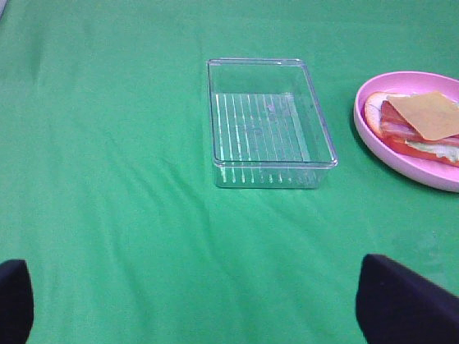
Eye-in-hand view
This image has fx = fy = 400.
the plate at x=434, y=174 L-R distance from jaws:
Right by 27.2 centimetres
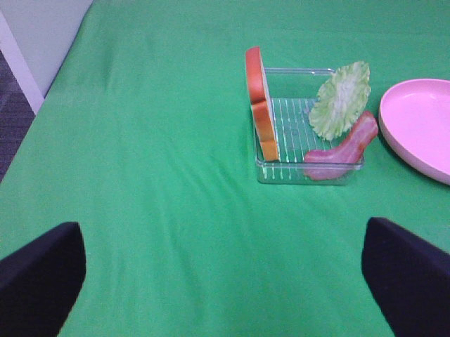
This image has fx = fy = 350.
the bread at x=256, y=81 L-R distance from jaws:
Right by 4.4 centimetres
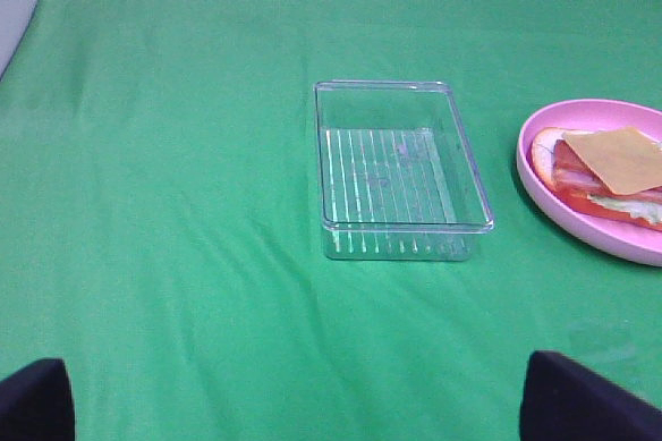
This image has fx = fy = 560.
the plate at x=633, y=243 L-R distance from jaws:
Right by 27.6 centimetres
